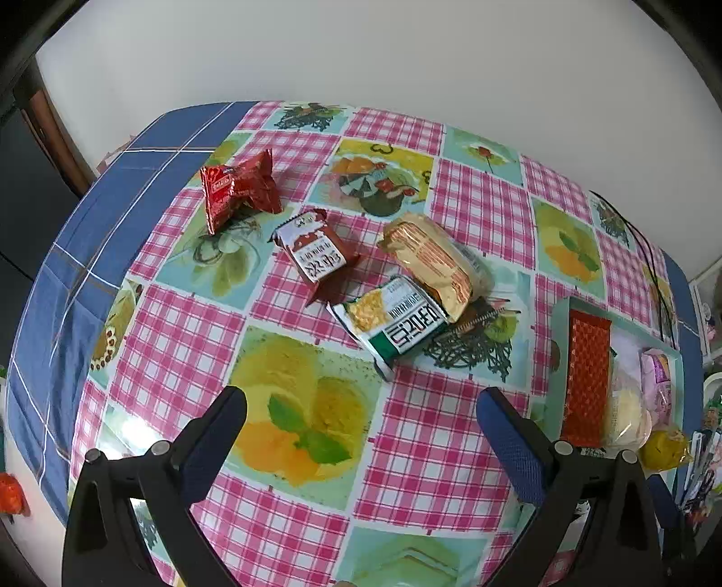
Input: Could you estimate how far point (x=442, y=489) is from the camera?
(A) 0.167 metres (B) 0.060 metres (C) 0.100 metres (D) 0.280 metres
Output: A
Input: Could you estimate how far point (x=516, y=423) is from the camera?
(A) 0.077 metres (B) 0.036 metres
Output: A
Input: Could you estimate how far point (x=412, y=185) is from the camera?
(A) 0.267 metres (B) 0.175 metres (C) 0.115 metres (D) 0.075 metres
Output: A
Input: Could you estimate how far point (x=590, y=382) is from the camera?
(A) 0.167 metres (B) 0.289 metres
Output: A
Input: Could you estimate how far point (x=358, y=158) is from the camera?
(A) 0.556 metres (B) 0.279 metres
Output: B
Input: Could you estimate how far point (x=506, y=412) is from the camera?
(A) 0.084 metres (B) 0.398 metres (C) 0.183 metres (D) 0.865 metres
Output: A
